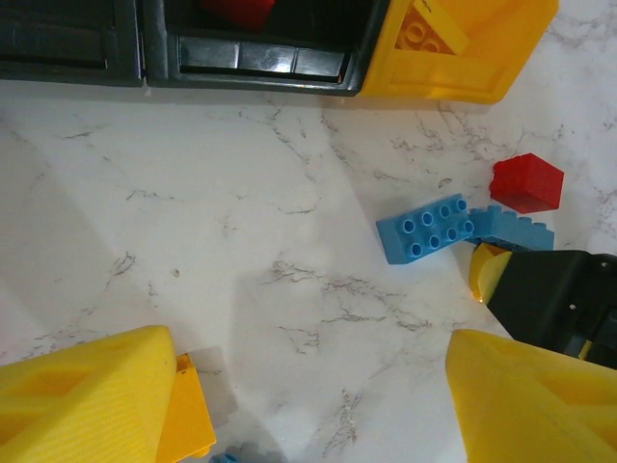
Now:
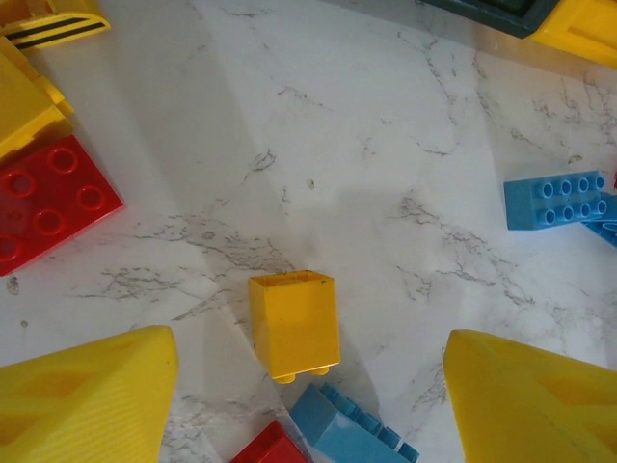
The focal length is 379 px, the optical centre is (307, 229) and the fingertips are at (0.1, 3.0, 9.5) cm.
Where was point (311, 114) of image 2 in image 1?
[164, 209]
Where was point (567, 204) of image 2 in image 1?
[434, 232]
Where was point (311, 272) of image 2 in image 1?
[188, 356]
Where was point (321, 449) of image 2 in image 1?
out of view
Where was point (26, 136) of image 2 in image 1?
out of view
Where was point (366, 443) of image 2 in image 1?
out of view
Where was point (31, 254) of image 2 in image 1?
out of view
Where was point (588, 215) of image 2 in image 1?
[456, 238]
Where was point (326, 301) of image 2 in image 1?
[190, 389]
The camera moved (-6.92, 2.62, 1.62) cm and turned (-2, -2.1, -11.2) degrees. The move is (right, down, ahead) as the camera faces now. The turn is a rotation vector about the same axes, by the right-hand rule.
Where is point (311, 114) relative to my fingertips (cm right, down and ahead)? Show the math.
Same point in image 1: (164, 209)
Lens distortion: small
With the camera's turn undone = (164, 209) rotated by (2, 2.1, 11.2) degrees = (187, 170)
Shift in x = 187 − 311 = -124 px
Pixels from centre = 187 − 307 = -120 px
Depth = (focal length × move right − pixels from centre × move ahead) ÷ shift = (379 × (-6.92) − (-120) × 1.62) ÷ (-124) = (-2622.68 − (-194.4)) ÷ (-124) = -2428.28 ÷ (-124) = 19.6 cm
Right of the camera = (x − centre x) × depth ÷ focal length = (311 − 307) × 19.6 ÷ 379 = 0.2 cm
Down from the camera = (y − centre y) × depth ÷ focal length = (114 − 229) × 19.6 ÷ 379 = -5.9 cm
Offset = (right, down, depth) − fingertips = (0.2, -5.9, 19.6) − (0.1, 3.0, 9.5) = (0.1, -8.9, 10.1) cm
If I closed now, would that point be between the fingertips? no
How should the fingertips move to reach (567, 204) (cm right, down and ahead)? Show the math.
Same point in image 1: (434, 232)
Lens distortion: small
With the camera's turn undone = (434, 232) rotated by (2, 2.1, 11.2) degrees = (448, 245)
Shift in x = 448 − 567 = -119 px
Pixels from centre = 448 − 307 = 141 px
Depth = (focal length × move right − pixels from centre × move ahead) ÷ shift = (379 × (-6.92) − 141 × 1.62) ÷ (-119) = (-2622.68 − 228.42) ÷ (-119) = -2851.1 ÷ (-119) = 24.0 cm
Right of the camera ≈ 16.7 cm
Down from the camera ≈ -1.6 cm
Offset = (right, down, depth) − fingertips = (16.7, -1.6, 24.0) − (0.1, 3.0, 9.5) = (16.6, -4.6, 14.5) cm
If I closed now, would that point be between the fingertips? no
